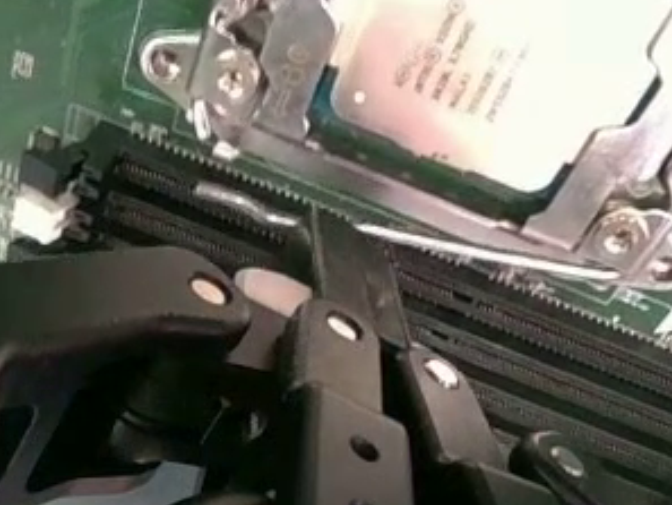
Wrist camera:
Depth-wise, pixel 53,87 or pixel 200,336: which comes first?
A: pixel 53,87
B: pixel 200,336
B
How much more depth does pixel 154,186 have than the cpu seen at 503,26?
A: 5.5 centimeters
B: 3.2 centimeters
B
How much further away from here is pixel 584,363 than pixel 557,198?
A: 2.6 centimeters
B: 1.4 centimeters
A
Find the distance between the cpu seen at 503,26 and pixel 645,141.
A: 3.0 centimeters
B: 7.8 centimeters
C: 4.8 centimeters
D: 1.8 centimeters
A
